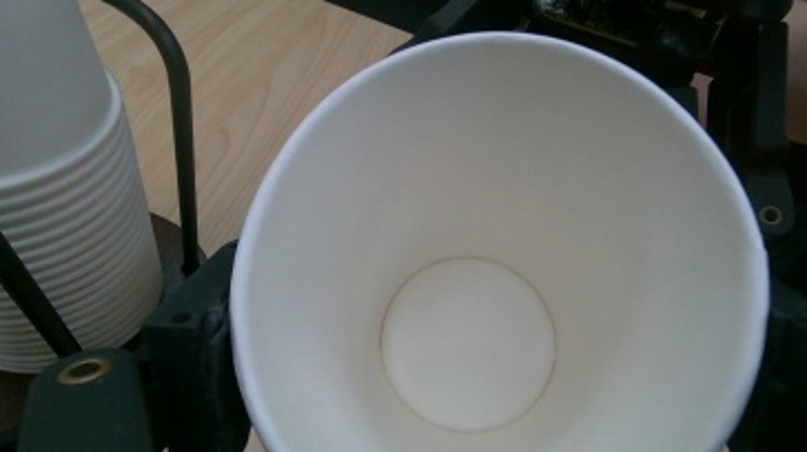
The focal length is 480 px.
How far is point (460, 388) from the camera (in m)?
0.106
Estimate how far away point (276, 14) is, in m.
0.416
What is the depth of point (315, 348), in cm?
8.3
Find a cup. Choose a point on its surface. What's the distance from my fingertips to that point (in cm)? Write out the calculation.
Where the fingertips would meet: at (458, 280), depth ≈ 11.2 cm
Cup: at (499, 275), depth ≈ 11.0 cm
Ahead = object depth − fingertip depth = 11.0 − 11.2 = -0.2 cm
Right of the fingertips ≈ 0.9 cm
Down from the fingertips ≈ -0.1 cm
Distance = √(ahead² + right² + down²) = √((-0.2)² + 0.9² + (-0.1)²) = 0.9 cm
